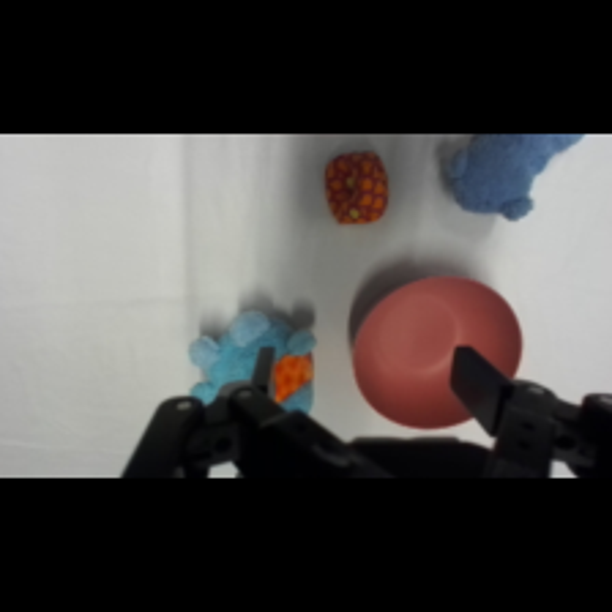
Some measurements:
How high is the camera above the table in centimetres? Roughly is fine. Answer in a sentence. It's 38 cm up.
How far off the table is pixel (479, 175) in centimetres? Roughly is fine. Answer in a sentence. It's 6 cm up.
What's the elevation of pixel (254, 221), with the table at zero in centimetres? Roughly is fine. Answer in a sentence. Its height is 0 cm.
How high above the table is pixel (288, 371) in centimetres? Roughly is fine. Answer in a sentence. It's 5 cm up.
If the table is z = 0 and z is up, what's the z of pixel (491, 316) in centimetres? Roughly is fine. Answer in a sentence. Its height is 3 cm.
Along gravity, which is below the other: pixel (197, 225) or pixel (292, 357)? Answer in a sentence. It's pixel (197, 225).
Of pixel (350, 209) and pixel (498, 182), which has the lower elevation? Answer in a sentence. Pixel (350, 209) is lower.
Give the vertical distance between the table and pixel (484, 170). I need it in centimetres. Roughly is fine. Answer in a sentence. Its height is 6 cm.
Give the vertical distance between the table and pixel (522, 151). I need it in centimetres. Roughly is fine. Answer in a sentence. Its height is 5 cm.
